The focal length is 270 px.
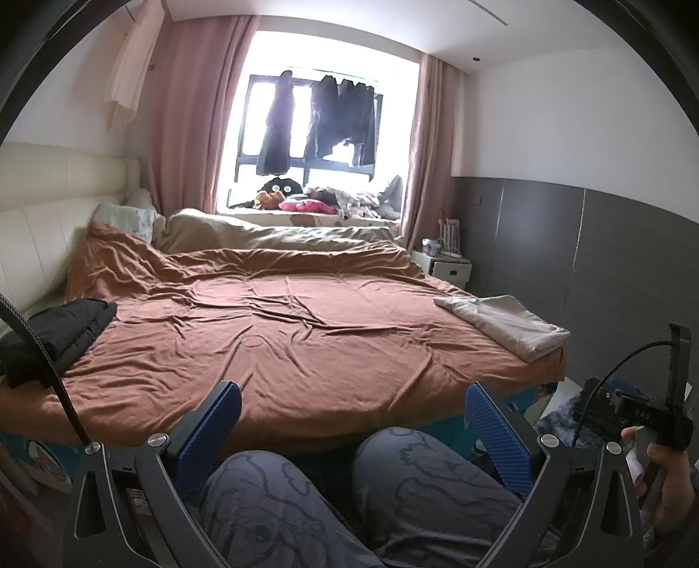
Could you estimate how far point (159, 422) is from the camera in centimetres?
29.3

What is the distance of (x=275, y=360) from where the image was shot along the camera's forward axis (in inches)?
19.51

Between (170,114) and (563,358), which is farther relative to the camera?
(170,114)

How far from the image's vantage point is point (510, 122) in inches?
57.39

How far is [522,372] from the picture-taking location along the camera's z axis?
0.567 m

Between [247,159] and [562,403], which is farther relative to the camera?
[247,159]

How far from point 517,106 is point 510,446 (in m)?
2.352

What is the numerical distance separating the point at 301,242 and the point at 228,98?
125.4 centimetres

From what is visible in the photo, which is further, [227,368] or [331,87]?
[331,87]

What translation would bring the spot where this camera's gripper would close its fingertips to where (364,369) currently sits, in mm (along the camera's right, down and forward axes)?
(25, 95, 381)

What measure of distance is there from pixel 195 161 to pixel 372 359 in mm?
1767

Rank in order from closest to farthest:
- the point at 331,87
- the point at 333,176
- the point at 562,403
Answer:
1. the point at 562,403
2. the point at 331,87
3. the point at 333,176

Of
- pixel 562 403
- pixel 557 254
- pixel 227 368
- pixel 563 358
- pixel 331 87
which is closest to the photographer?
pixel 227 368

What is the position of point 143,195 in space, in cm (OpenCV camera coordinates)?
(-133.4, -69.0, 123.4)

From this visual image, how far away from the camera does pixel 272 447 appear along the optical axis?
0.352 m

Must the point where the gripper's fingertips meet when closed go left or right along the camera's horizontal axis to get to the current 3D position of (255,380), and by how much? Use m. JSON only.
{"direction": "left", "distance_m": 0.164}

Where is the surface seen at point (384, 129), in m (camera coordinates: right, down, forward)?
(0.341, -1.804, 2.363)

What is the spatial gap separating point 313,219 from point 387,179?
981 millimetres

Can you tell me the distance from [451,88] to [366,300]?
2.266 meters

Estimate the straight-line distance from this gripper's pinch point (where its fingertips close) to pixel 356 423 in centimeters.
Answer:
31.1

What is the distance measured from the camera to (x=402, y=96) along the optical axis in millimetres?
2073

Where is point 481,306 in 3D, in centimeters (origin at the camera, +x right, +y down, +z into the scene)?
(44.9, 1.4, 85.5)

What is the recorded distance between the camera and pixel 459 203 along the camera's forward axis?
6.950 feet

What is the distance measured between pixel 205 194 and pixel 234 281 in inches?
41.10

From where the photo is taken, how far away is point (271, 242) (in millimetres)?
1343

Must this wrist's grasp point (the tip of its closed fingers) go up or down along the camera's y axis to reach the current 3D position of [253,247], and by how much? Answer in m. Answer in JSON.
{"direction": "up", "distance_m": 0.323}

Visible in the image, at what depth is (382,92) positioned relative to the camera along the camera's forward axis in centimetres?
216.5
